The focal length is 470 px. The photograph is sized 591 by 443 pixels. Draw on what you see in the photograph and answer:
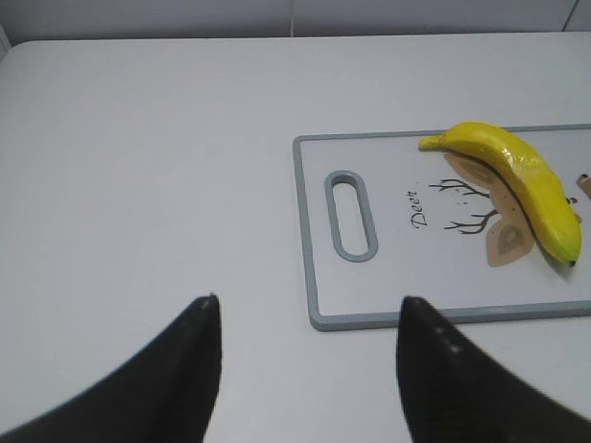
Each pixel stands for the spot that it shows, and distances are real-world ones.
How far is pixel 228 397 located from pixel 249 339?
46mm

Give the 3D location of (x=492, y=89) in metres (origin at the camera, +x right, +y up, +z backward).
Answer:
(0.245, 0.164, -0.582)

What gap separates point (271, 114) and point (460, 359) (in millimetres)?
499

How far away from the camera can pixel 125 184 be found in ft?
1.60

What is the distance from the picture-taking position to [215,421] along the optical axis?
0.34 m

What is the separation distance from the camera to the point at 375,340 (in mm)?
376

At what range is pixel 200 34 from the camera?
2.228ft

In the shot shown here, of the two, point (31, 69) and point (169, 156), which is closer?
point (169, 156)

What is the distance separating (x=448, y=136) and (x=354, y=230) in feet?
0.50

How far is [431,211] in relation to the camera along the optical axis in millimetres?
453

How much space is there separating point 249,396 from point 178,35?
53.5 cm

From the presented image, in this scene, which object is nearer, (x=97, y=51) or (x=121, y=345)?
(x=121, y=345)

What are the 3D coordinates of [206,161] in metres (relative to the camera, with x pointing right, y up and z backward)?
(-0.096, 0.065, -0.509)

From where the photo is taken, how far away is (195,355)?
0.311 ft

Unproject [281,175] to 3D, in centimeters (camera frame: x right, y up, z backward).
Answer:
(-1.5, 4.8, -49.3)

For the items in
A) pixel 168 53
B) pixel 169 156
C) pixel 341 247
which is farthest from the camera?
pixel 168 53

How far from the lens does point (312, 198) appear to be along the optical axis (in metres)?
0.47

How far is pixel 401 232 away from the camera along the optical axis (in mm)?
438

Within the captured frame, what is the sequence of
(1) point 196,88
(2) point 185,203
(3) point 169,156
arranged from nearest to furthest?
(2) point 185,203 < (3) point 169,156 < (1) point 196,88

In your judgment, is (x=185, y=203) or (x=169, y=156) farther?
(x=169, y=156)

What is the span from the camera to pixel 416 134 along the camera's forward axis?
0.52 metres

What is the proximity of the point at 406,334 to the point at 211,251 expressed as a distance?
0.34m

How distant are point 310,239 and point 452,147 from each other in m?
0.19
